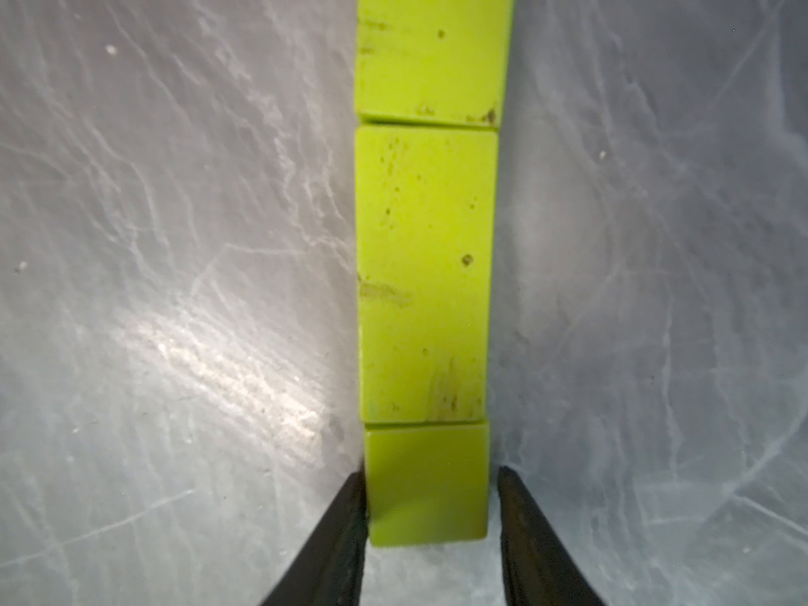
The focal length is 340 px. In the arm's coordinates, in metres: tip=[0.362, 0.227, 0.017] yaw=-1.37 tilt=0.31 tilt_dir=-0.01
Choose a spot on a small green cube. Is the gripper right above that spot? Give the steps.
Small green cube: pixel (426, 488)
Spot straight below the gripper: (436, 490)
Offset right in the image: about -0.003 m
Offset up in the image: about 0.009 m
Image right, in the arm's axes = (cos(yaw), sin(yaw)) = (cos(-1.37), sin(-1.37)) = (0.199, -0.980)
Image up, in the arm's axes = (-sin(yaw), cos(yaw)) = (0.980, 0.199)
Move = offset right * image right + offset up * image up = -0.003 * (0.199, -0.980) + 0.009 * (0.980, 0.199) = (0.008, 0.005) m
New position = tip + move = (0.362, 0.227) + (0.008, 0.005) = (0.370, 0.232) m
Distance to move = sqrt(0.008^2 + 0.005^2) = 0.009 m
Lined up (within 0.02 m)? 0.009 < 0.02, so yes
